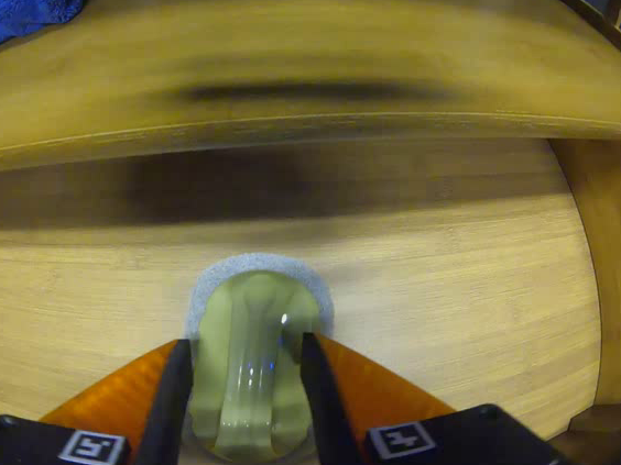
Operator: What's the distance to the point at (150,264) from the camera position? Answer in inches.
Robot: The point at (150,264) sits 7.9 in from the camera.
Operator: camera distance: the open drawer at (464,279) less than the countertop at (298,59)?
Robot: No.
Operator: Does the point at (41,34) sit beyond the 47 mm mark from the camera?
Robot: Yes.
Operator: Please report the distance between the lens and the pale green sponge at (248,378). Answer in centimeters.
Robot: The depth of the pale green sponge at (248,378) is 13.7 cm.
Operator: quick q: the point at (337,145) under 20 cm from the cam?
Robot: No.
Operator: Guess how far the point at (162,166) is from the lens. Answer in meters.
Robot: Relative to the camera, the point at (162,166) sits at a depth of 0.226 m.
